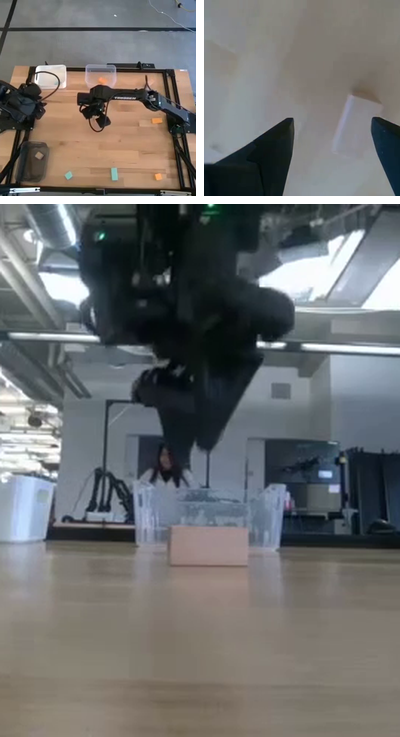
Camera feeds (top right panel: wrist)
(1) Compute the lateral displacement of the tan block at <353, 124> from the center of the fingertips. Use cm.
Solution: Right by 2.5 cm.
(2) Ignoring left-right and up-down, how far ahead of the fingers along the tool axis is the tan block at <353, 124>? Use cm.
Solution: 5.4 cm.
